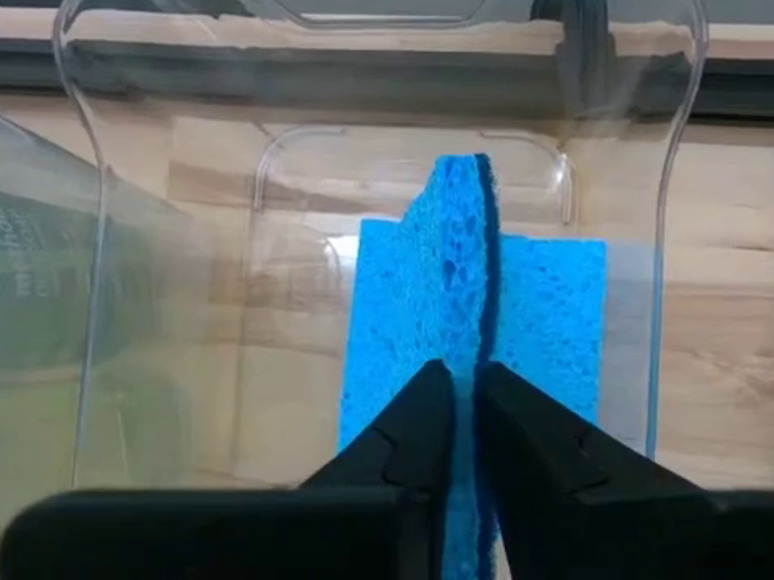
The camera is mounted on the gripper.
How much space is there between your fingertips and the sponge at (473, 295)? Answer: about 0.019 m
